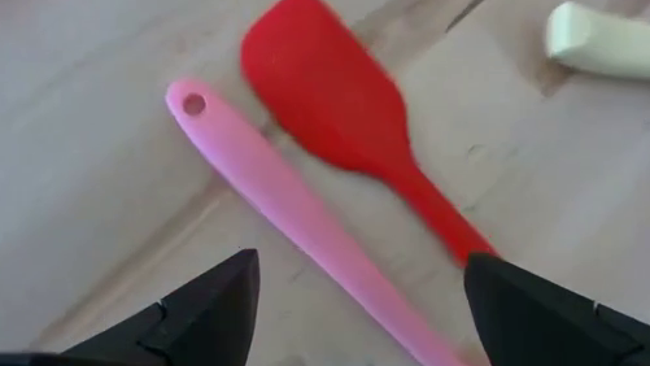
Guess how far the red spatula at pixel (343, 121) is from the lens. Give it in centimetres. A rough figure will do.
14 cm.
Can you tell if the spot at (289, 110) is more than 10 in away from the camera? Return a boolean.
False
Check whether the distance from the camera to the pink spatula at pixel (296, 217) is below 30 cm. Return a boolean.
True
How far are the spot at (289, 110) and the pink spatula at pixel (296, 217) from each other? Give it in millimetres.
35 mm.
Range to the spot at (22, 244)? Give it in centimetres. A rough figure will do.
13 cm.
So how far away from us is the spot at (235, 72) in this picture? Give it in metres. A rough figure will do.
0.14 m.
